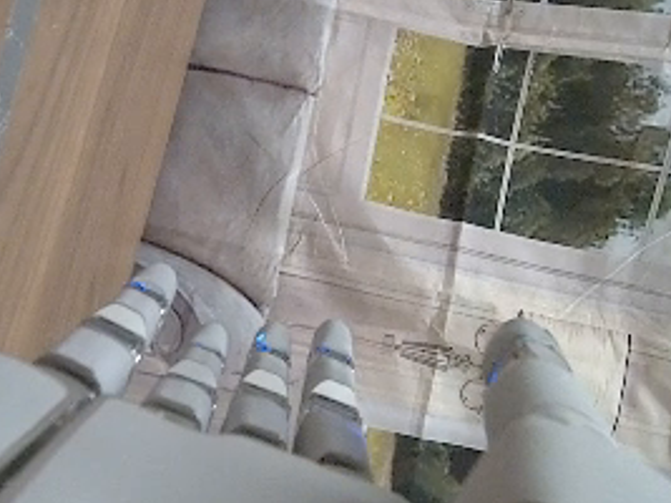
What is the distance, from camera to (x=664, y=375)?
53.1 centimetres

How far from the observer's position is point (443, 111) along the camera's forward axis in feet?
1.781

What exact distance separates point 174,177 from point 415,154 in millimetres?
225

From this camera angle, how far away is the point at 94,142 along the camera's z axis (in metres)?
0.345

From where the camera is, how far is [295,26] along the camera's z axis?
21.19 inches

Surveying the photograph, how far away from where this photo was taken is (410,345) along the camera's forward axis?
0.526 metres

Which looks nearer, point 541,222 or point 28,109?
point 28,109

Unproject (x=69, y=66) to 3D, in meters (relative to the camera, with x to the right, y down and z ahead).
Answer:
(-0.140, -0.088, 0.291)

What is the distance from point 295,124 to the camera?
52.9cm

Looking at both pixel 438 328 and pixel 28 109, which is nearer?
pixel 28 109

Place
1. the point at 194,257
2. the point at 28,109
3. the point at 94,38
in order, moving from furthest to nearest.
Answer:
the point at 194,257, the point at 94,38, the point at 28,109

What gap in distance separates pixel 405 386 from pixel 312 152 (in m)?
0.220

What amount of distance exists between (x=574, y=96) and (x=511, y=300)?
0.582ft

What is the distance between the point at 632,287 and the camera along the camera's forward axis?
1.749 ft

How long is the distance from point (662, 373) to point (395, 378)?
24.2 cm

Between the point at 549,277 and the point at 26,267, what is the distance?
1.437ft

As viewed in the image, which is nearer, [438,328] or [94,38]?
[94,38]

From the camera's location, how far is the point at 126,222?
0.439 metres

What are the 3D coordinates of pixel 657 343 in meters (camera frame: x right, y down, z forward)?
(0.291, 0.080, 0.532)

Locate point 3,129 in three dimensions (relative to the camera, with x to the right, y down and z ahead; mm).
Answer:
(-148, -49, 242)

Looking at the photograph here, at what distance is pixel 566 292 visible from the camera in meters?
0.535

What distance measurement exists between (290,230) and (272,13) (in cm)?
18.6

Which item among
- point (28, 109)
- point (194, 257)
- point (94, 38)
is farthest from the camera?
point (194, 257)
